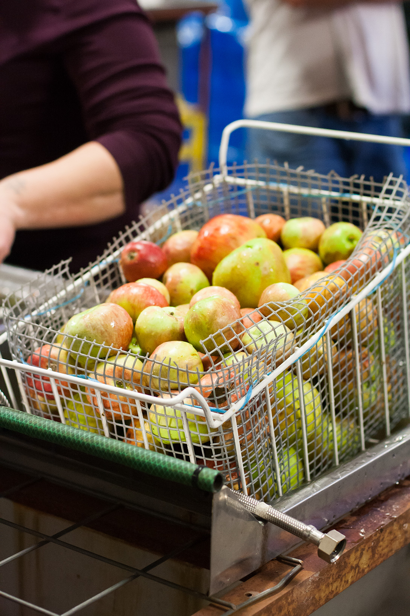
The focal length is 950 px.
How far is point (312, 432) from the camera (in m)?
1.112
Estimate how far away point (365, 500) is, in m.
1.130
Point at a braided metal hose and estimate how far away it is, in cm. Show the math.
Position in the image: (297, 528)
Edges: (230, 490), (342, 552)
Size in the image = √((342 - 230)² + (552 - 490)²) = 128 px
Real size ≈ 12.7 cm
Depth = focal length × real size / size in the image = 950 × 12.7 / 128 = 94.3 cm
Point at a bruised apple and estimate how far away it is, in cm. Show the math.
Position in the image: (252, 270)
Edges: (212, 284), (282, 253)
Size in the image = √((282 - 212)² + (284 - 253)²) = 77 px
Real size ≈ 9.5 cm
Depth = focal length × real size / size in the image = 950 × 9.5 / 77 = 117.2 cm
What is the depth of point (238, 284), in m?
1.180
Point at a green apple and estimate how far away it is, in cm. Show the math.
Position in the image: (293, 407)
Edges: (287, 373), (308, 439)
Size in the image = √((308 - 287)² + (439 - 373)²) = 69 px
Real size ≈ 7.9 cm
Depth = focal length × real size / size in the image = 950 × 7.9 / 69 = 108.8 cm
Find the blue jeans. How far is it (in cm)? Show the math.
Position in the image: (330, 147)
Edges: (247, 137), (403, 151)
Size in the image = √((403 - 247)² + (151 - 137)²) = 157 px
Real size ≈ 36.6 cm
Depth = focal length × real size / size in the image = 950 × 36.6 / 157 = 221.5 cm
